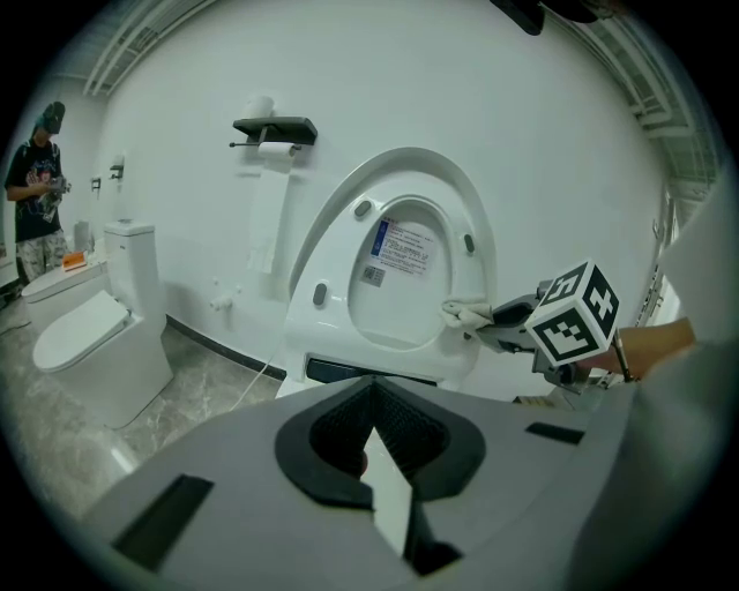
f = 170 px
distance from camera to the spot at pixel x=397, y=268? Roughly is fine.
381 mm
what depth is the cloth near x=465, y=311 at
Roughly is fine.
252 mm
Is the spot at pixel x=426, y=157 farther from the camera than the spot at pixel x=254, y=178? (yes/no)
no
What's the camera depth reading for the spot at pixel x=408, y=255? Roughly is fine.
377 mm
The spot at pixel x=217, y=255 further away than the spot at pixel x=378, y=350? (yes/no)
yes
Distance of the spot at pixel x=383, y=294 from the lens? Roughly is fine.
388 mm
